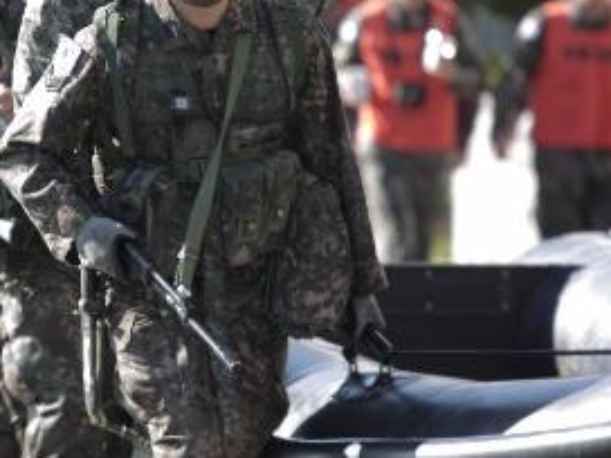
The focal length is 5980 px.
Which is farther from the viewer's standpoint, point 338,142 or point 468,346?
point 468,346

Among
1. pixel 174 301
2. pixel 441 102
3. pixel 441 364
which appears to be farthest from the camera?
pixel 441 102

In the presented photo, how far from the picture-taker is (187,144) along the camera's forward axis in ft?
44.4

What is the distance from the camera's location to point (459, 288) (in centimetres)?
1803

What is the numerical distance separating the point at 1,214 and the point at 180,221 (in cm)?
169

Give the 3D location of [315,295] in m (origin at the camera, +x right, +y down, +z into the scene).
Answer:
(0.02, 0.15, 13.55)

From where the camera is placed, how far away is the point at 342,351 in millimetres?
14630

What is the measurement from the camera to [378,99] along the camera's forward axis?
30.1 metres

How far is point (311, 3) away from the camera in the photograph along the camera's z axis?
47.7 feet

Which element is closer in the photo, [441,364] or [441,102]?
[441,364]

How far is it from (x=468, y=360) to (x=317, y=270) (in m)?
3.98

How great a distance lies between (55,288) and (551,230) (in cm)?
1345

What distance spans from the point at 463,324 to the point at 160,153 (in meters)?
4.49

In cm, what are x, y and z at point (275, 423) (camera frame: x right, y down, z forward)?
(-7, 44, 1360)

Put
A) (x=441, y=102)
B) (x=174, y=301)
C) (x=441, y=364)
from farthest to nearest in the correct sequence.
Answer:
1. (x=441, y=102)
2. (x=441, y=364)
3. (x=174, y=301)

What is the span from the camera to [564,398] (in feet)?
41.3

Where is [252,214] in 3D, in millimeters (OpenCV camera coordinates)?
(-118, -33, 13416)

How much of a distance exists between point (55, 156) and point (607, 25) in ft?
49.3

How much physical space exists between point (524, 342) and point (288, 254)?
4.20 m

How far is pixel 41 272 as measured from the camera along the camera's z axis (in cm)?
1505

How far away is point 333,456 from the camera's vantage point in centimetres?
1308

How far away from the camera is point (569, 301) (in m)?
17.5

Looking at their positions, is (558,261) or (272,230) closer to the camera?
(272,230)
